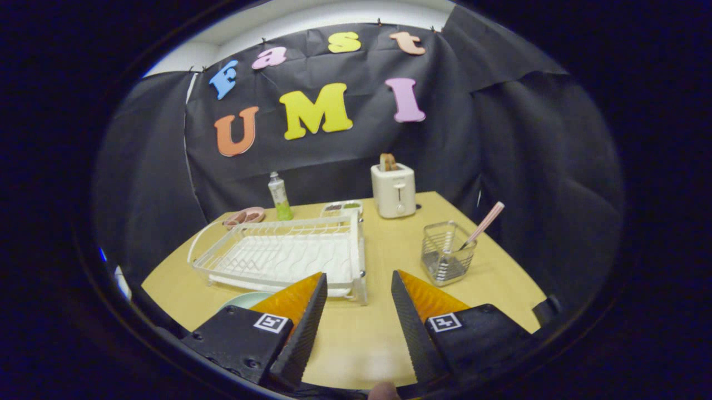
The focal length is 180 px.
Q1. please estimate depth for the plate seen at x=243, y=300
Round it.
A1. 22 cm

Q2. please estimate depth for the cream toaster seen at x=394, y=191
Round it.
A2. 54 cm

Q3. please estimate depth for the dish rack seen at x=283, y=253
Round it.
A3. 41 cm

Q4. please estimate depth for the pink dish seen at x=245, y=216
Round it.
A4. 72 cm

